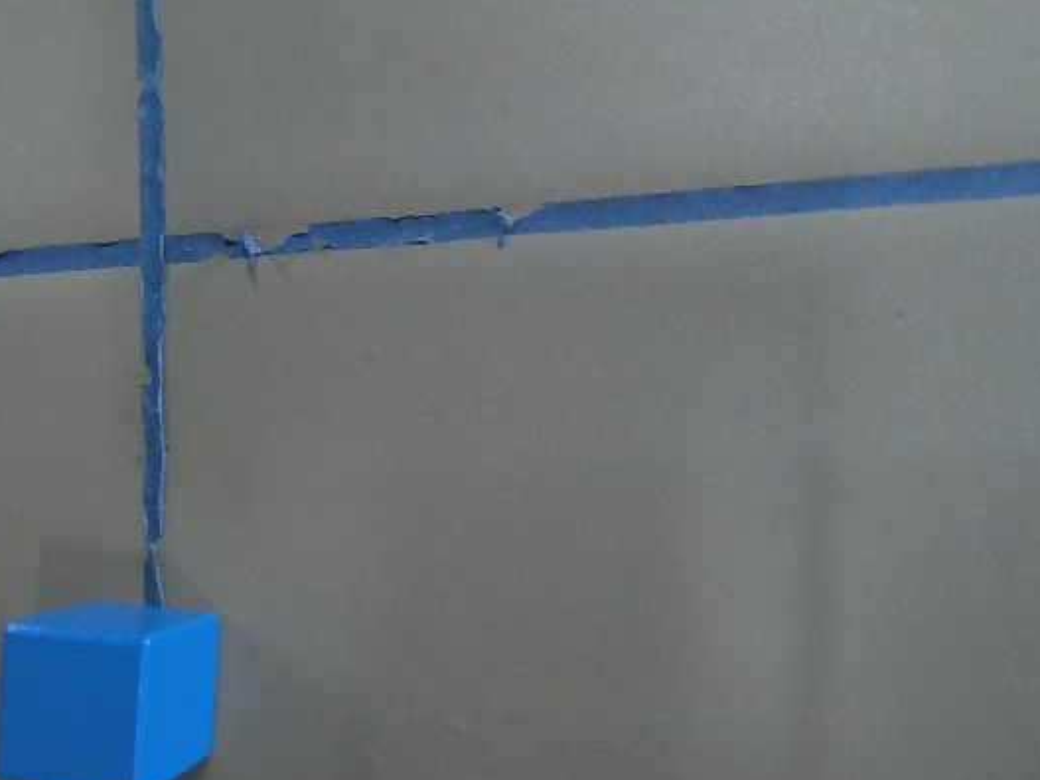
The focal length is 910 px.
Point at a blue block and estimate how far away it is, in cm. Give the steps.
Pixel: (109, 684)
Edge pixels: (1, 692), (214, 707)
Apparent size = √((214 - 1)² + (707 - 692)²) = 214 px
Physical size ≈ 6.7 cm
Distance from the camera = focal length × physical size / apparent size = 910 × 6.7 / 214 = 28.5 cm
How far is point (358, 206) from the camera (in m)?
0.31
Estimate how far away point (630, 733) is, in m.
0.29
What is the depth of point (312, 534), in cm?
31.3
